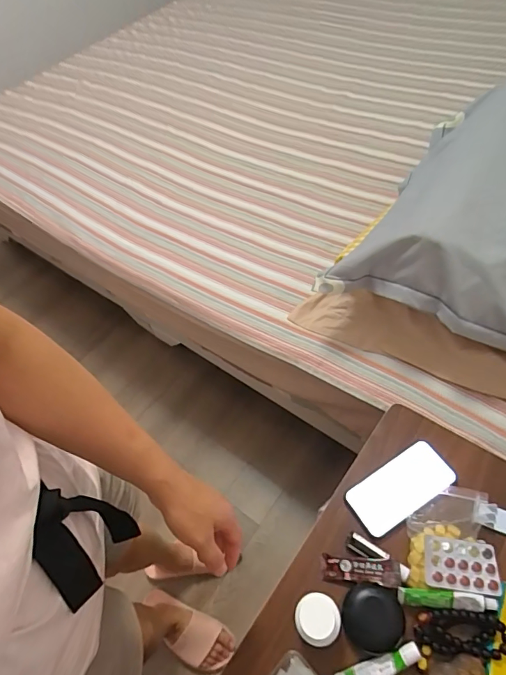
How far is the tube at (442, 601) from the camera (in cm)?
50.8
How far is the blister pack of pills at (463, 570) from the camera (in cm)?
52.1
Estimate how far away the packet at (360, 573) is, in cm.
54.4
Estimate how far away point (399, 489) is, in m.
0.597
